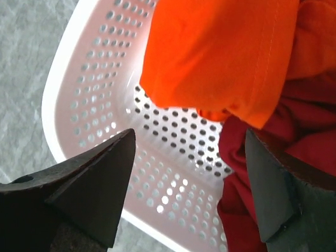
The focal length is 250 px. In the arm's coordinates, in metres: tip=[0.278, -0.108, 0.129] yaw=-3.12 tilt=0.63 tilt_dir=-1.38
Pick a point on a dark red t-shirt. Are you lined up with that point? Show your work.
Dark red t-shirt: at (320, 125)
Spot straight below the gripper: (207, 95)
Offset right in the image ≈ 0.086 m
Offset up in the image ≈ -0.001 m
Image right, in the arm's axes = (cos(yaw), sin(yaw)) = (cos(-3.12), sin(-3.12)) = (-1.000, -0.022)
Image up, in the arm's axes = (-sin(yaw), cos(yaw)) = (0.022, -1.000)
Move = offset right * image right + offset up * image up = 0.086 * (-1.000, -0.022) + (-0.001) * (0.022, -1.000) = (-0.086, -0.001) m
Target = tip + move = (0.278, -0.108) + (-0.086, -0.001) = (0.192, -0.109) m
Length of the move = sqrt((-0.086)^2 + (-0.001)^2) = 0.086 m
Lined up (within 0.02 m)? 0.086 >= 0.02, so no
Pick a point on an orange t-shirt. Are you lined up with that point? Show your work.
Orange t-shirt: at (231, 29)
Spot straight below the gripper: (207, 95)
Offset right in the image ≈ 0.023 m
Offset up in the image ≈ 0.061 m
Image right, in the arm's axes = (cos(yaw), sin(yaw)) = (cos(-3.12), sin(-3.12)) = (-1.000, -0.022)
Image up, in the arm's axes = (-sin(yaw), cos(yaw)) = (0.022, -1.000)
Move = offset right * image right + offset up * image up = 0.023 * (-1.000, -0.022) + 0.061 * (0.022, -1.000) = (-0.022, -0.062) m
Target = tip + move = (0.278, -0.108) + (-0.022, -0.062) = (0.256, -0.170) m
Length of the move = sqrt((-0.022)^2 + (-0.062)^2) = 0.066 m
Lined up (within 0.02 m)? 0.066 >= 0.02, so no
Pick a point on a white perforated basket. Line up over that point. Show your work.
White perforated basket: at (104, 80)
Spot straight below the gripper: (207, 95)
Offset right in the image ≈ -0.092 m
Offset up in the image ≈ 0.019 m
Image right, in the arm's axes = (cos(yaw), sin(yaw)) = (cos(-3.12), sin(-3.12)) = (-1.000, -0.022)
Image up, in the arm's axes = (-sin(yaw), cos(yaw)) = (0.022, -1.000)
Move = offset right * image right + offset up * image up = -0.092 * (-1.000, -0.022) + 0.019 * (0.022, -1.000) = (0.092, -0.017) m
Target = tip + move = (0.278, -0.108) + (0.092, -0.017) = (0.370, -0.125) m
Length of the move = sqrt(0.092^2 + (-0.017)^2) = 0.094 m
Lined up before moving (within 0.02 m)? 0.094 >= 0.02, so no
